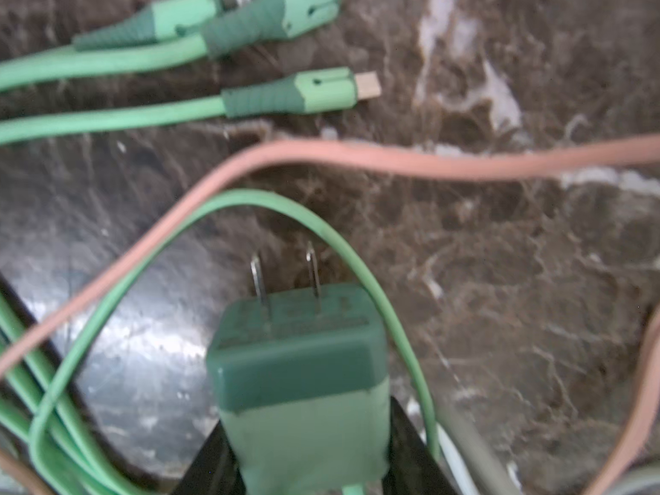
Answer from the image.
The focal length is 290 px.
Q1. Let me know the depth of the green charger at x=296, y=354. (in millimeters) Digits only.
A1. 63

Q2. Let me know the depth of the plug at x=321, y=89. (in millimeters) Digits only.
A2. 69

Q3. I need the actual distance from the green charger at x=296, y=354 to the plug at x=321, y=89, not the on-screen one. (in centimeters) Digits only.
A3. 5.9

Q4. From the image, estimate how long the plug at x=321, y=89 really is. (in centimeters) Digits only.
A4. 3.9

